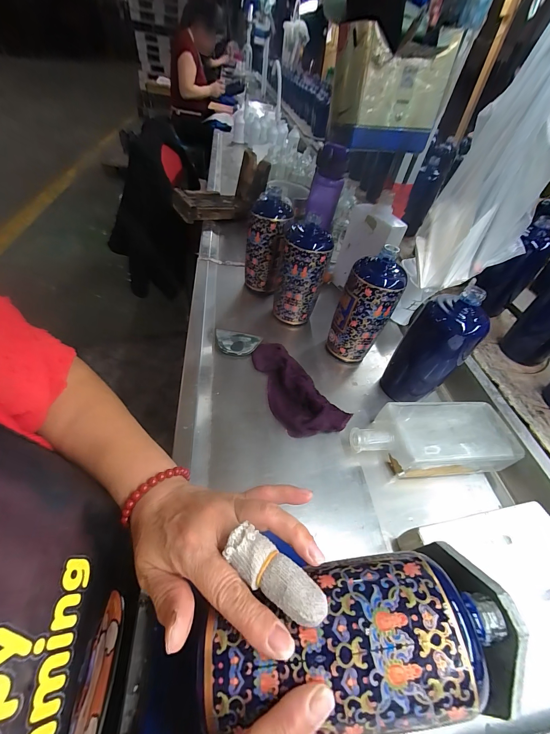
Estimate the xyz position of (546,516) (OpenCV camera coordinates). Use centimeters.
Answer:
(30.8, 17.0, 33.3)

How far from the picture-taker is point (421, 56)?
416mm

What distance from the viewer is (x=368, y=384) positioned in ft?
1.61

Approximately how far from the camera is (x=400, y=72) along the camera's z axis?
1.379 feet

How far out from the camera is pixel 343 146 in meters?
0.60

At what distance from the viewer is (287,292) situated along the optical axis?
509 millimetres

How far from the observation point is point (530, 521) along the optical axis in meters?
0.32

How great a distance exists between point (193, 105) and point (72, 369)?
2.42 m

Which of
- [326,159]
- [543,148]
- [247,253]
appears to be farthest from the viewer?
[326,159]

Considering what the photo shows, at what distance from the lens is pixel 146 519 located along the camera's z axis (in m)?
0.22

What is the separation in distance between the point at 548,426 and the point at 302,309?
0.43 m

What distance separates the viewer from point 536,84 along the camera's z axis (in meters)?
0.31

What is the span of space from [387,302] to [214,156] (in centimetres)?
114.5

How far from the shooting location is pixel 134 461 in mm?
265

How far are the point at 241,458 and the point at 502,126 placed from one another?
489 mm

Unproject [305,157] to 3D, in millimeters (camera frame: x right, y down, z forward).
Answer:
(109, -745, 1043)

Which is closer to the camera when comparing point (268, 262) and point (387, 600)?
point (387, 600)

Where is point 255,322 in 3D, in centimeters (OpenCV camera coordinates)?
(-3.7, -8.2, 54.1)

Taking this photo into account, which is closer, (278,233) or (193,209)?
(278,233)

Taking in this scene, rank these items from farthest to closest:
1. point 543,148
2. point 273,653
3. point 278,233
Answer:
1. point 278,233
2. point 543,148
3. point 273,653

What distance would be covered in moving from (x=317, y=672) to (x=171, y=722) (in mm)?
137

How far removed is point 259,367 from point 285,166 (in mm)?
817

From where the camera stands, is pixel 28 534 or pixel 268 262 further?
pixel 268 262
